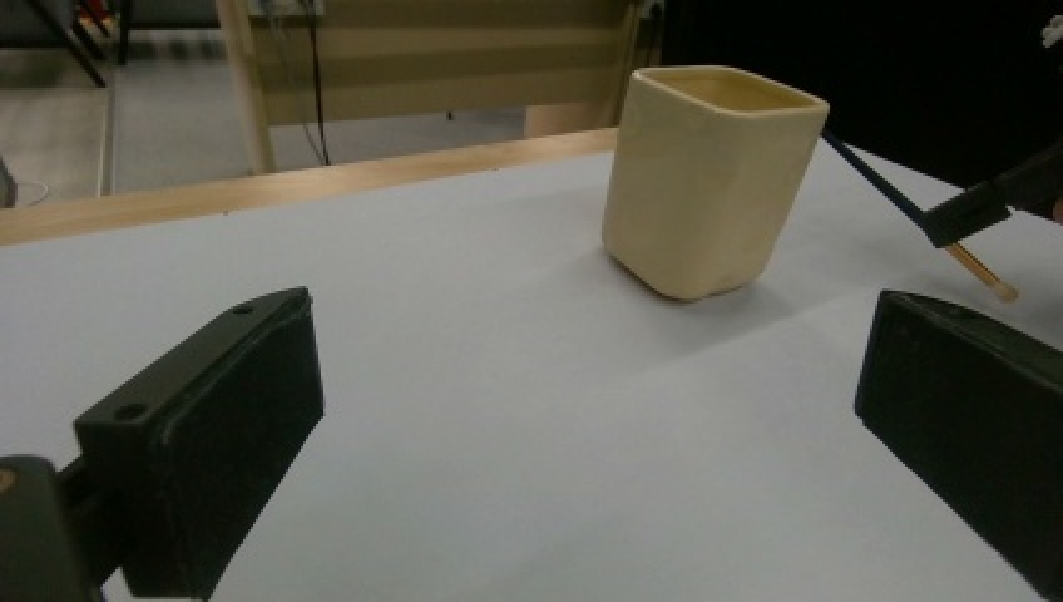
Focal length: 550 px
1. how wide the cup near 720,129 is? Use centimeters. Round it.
~10 cm
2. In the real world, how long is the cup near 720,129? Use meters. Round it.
~0.14 m
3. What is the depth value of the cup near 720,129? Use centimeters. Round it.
~25 cm
